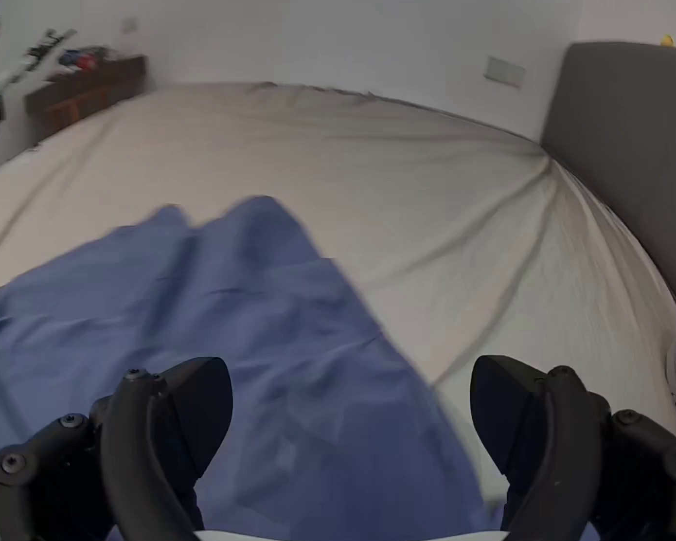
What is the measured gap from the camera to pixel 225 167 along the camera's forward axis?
40.1 centimetres

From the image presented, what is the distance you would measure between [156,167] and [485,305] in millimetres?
522

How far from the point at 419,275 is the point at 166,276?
250 mm

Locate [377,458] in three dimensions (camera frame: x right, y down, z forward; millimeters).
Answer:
(22, 118, 148)

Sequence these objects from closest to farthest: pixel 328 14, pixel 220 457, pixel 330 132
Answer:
pixel 220 457, pixel 330 132, pixel 328 14

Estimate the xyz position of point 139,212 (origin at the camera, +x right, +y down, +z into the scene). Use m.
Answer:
(-0.263, -0.067, 0.300)

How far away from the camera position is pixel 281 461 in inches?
5.60

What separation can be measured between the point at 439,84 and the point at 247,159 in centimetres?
93.6

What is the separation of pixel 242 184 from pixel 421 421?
356 millimetres

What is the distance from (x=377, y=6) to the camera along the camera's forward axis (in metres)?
0.740

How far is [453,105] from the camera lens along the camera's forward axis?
94.4cm

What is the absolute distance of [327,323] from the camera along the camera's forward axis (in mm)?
220

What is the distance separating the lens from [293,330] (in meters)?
0.213

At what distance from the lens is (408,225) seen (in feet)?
1.085

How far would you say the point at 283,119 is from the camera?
0.614m

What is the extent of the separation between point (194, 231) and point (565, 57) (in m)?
1.360

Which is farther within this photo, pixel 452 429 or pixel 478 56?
pixel 478 56

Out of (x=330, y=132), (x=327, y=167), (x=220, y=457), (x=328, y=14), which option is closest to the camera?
(x=220, y=457)

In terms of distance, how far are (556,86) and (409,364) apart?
126.0cm

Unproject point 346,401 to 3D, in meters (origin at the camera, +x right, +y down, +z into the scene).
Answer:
(0.005, 0.089, 0.175)

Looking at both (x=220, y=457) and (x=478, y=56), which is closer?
(x=220, y=457)

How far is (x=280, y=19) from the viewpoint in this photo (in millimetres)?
853

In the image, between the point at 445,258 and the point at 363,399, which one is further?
the point at 445,258
